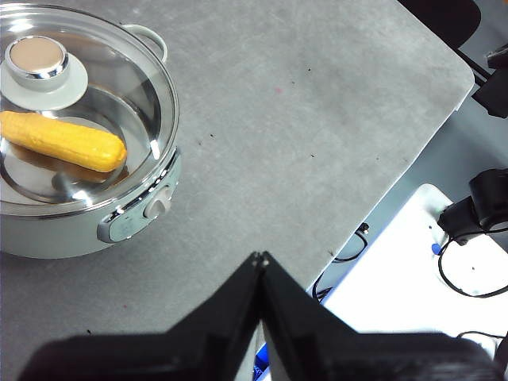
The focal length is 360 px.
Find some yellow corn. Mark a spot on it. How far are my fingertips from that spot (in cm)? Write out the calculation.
Where the fingertips would meet: pixel (259, 263), depth ≈ 13.3 cm
Yellow corn: pixel (92, 148), depth ≈ 38.8 cm
Ahead = object depth - fingertip depth = 38.8 - 13.3 = 25.5 cm
Right of the fingertips ≈ -17.9 cm
Down from the fingertips ≈ -7.2 cm
Distance = √(ahead² + right² + down²) = √(25.5² + (-17.9)² + (-7.2)²) = 32.0 cm
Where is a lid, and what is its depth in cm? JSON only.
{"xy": [128, 101], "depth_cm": 44.6}
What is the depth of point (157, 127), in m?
0.390
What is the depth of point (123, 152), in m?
0.410
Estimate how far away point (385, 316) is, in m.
0.493
